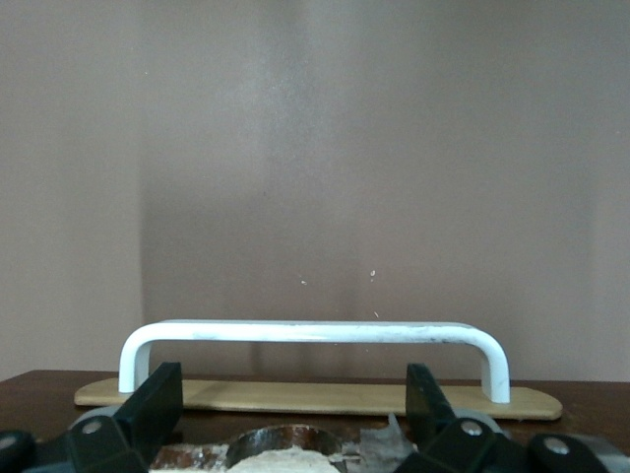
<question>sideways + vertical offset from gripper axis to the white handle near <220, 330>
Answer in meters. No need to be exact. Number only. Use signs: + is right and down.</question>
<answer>-0.03, -0.02</answer>
